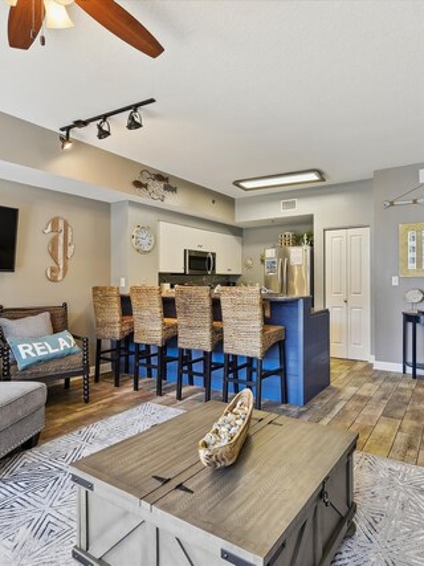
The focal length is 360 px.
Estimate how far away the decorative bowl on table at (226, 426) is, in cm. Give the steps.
Edges: (253, 395), (202, 463)
Real size ≈ 34.5 cm
Apparent size = √((253 - 202)² + (463 - 395)²) = 85 px
Distance = focal length · real size / apparent size = 360 · 34.5 / 85 = 146.1 cm
